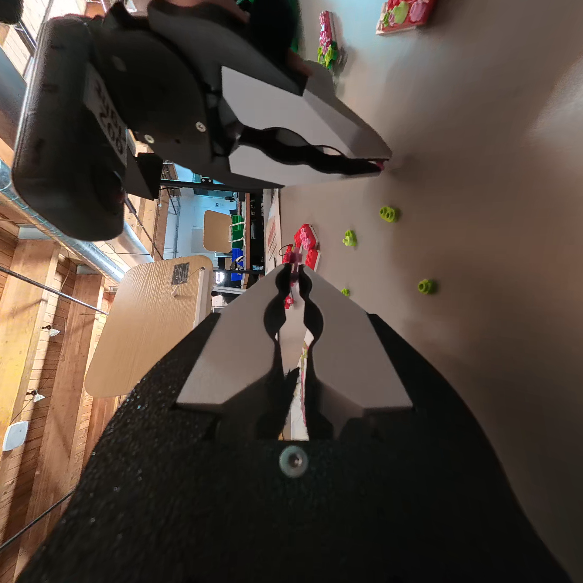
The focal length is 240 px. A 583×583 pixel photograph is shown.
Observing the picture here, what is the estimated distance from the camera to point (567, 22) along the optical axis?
75 mm

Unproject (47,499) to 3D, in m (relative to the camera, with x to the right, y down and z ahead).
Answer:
(-3.308, 2.830, 3.321)

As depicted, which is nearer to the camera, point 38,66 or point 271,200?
point 38,66

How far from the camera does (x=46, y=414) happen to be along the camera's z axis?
3.524 m

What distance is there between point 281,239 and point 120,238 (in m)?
4.514

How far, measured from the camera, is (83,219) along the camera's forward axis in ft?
0.356

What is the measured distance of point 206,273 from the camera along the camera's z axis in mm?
597

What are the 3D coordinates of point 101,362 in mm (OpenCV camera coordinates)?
(-388, 144, 500)

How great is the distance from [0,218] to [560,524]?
14.528ft

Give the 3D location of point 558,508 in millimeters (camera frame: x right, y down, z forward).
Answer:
(82, 67, 75)

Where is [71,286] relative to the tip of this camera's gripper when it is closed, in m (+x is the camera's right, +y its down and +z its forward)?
(-3.618, -0.062, 3.865)

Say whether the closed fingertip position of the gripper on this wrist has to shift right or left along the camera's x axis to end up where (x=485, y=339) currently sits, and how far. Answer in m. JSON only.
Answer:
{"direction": "right", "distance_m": 0.077}

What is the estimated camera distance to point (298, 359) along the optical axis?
359mm

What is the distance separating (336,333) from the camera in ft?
0.283

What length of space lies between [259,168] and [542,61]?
0.135 meters

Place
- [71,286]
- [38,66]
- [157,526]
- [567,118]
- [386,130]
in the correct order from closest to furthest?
[157,526] < [567,118] < [38,66] < [386,130] < [71,286]

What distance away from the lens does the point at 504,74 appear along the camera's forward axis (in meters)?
0.093

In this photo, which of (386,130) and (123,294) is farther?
(123,294)

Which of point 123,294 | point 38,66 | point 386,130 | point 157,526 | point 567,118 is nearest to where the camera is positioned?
point 157,526

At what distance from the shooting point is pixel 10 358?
2660mm

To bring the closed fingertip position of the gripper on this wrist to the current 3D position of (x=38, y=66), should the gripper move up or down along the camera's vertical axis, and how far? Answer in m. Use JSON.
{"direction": "up", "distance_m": 0.085}

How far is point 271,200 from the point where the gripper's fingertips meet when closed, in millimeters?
550

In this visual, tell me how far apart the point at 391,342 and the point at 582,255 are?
0.059m

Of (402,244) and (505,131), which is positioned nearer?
(505,131)

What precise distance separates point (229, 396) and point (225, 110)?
0.155 meters

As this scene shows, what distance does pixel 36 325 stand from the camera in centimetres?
283.7

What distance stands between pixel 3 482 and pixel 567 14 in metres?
4.327
